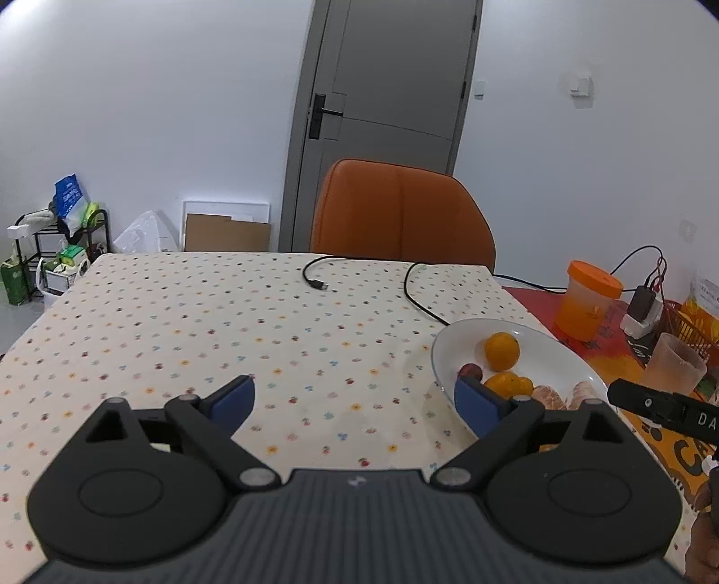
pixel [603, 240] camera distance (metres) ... 0.799
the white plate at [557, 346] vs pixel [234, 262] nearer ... white plate at [557, 346]
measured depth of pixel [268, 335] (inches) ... 13.1
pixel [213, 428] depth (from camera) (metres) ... 0.076
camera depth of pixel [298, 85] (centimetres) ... 132.4
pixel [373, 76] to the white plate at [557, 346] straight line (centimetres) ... 155.3
